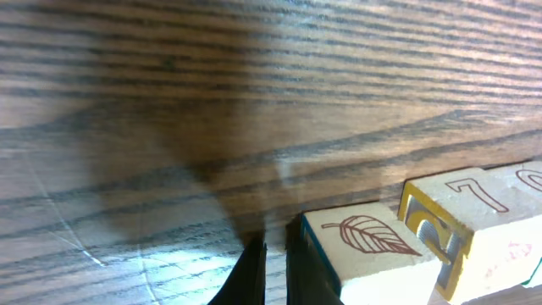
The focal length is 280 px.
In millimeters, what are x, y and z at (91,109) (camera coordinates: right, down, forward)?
(-42, -10, 64)

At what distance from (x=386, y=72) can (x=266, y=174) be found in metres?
0.046

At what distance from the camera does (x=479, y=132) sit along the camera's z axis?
97 mm

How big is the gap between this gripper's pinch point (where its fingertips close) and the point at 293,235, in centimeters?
1.0

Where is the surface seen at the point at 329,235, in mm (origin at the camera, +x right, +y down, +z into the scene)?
(17, 25, 82)

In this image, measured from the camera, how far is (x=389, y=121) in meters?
0.086

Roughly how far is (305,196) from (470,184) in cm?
5.7

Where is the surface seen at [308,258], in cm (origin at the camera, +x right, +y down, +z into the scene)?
(1.0, 2.9, 7.6)

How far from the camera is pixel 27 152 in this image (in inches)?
2.54

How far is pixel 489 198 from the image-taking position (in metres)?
0.086

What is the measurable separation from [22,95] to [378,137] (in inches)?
3.66

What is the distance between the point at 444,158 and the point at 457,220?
0.028m

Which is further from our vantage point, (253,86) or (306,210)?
(306,210)

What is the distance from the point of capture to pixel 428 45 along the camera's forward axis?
7.7 cm

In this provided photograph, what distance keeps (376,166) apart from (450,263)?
0.036 m

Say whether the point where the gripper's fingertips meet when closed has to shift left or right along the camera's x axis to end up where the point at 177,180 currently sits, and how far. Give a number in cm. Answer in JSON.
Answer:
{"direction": "left", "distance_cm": 2.5}

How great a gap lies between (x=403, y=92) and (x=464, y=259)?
51 mm

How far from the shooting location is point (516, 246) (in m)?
0.079

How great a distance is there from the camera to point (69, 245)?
78mm

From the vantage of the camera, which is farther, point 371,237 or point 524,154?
point 524,154

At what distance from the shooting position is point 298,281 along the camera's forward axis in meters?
0.065

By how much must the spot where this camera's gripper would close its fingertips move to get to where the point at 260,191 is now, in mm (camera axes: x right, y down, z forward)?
(-3, -22, -10)

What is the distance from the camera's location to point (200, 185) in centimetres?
8.0

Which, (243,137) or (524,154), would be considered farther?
(524,154)
